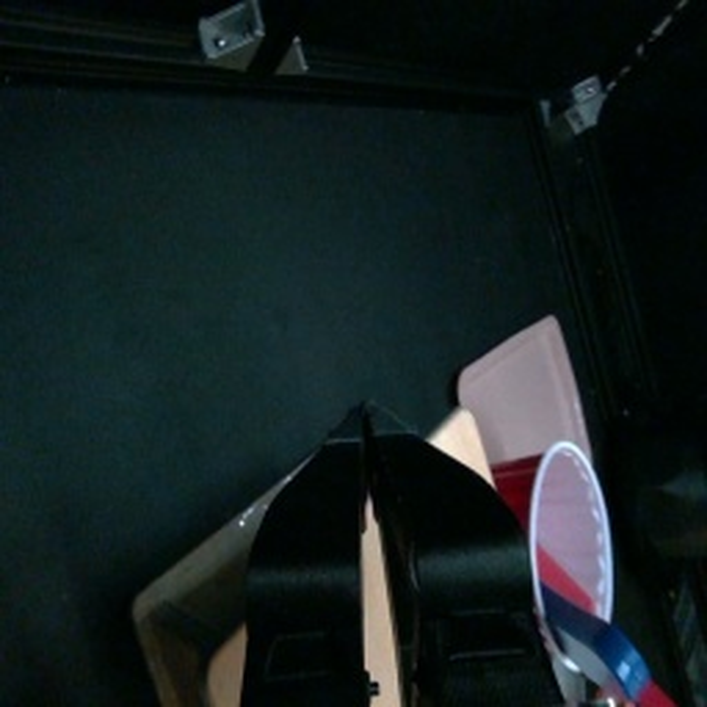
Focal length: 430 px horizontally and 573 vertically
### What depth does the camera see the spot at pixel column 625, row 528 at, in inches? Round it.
21 inches.

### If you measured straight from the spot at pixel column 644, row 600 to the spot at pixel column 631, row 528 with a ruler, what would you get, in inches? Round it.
5 inches.

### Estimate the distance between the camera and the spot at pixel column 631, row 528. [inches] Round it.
21 inches.

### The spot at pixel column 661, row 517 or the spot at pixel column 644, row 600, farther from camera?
The spot at pixel column 644, row 600.

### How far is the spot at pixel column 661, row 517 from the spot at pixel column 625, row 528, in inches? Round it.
2 inches.

